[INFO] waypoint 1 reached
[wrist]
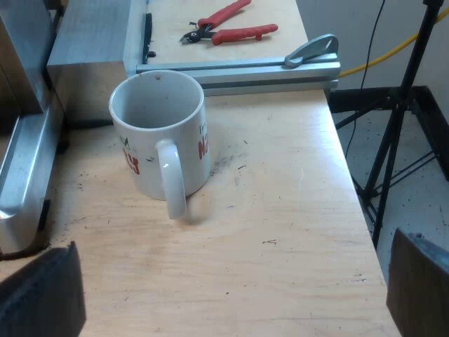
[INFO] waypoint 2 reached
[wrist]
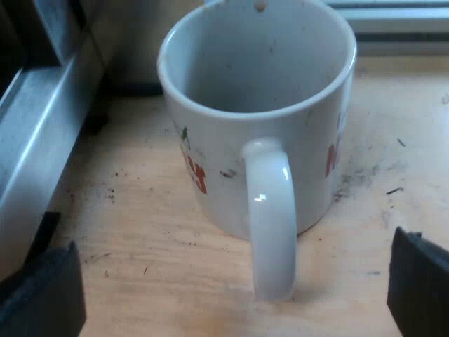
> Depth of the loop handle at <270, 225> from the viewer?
156 mm
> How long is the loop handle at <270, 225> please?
66 mm
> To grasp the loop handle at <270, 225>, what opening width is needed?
17 mm
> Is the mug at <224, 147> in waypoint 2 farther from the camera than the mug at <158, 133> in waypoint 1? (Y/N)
N
